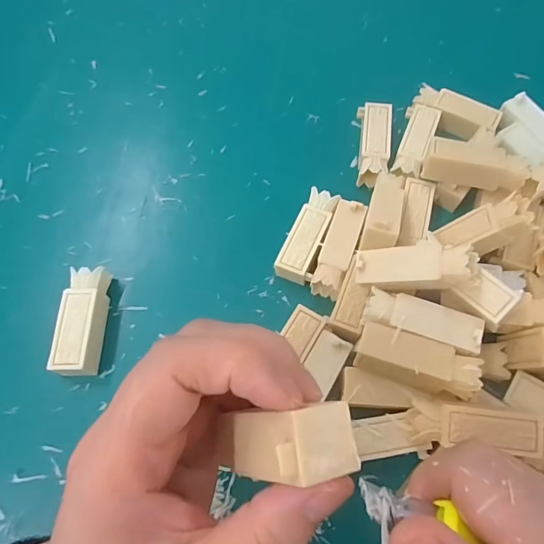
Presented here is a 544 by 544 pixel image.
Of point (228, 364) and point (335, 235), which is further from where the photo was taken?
point (335, 235)

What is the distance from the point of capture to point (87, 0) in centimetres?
38.8

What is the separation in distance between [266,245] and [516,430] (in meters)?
0.176

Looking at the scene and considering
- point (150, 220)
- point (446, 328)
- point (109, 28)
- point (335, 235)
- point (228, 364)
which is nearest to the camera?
point (228, 364)

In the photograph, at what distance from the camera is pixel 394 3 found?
36.9cm

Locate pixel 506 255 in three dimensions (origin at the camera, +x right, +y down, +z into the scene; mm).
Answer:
(143, -10, 255)

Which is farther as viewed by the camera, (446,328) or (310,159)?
(310,159)

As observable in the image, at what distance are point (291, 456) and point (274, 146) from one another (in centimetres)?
24.8

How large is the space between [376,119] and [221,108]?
0.119 meters

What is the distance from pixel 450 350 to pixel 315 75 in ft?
0.788

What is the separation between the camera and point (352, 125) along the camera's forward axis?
321mm

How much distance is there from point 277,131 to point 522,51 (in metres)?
0.221

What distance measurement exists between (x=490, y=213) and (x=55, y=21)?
38.5cm

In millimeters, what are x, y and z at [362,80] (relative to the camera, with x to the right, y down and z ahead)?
(72, -154, 338)

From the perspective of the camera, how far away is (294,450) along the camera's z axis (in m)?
0.117

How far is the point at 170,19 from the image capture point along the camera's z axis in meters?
0.374

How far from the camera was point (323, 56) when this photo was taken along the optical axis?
1.142 ft

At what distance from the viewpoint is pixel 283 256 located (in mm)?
263

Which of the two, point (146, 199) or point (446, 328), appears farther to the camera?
point (146, 199)

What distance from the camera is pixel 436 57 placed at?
343mm

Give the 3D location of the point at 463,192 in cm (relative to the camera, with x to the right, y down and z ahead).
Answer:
(12.5, -5.2, 27.2)

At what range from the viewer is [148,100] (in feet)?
1.118

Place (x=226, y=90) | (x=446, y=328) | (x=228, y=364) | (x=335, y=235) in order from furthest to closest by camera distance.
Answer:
1. (x=226, y=90)
2. (x=335, y=235)
3. (x=446, y=328)
4. (x=228, y=364)
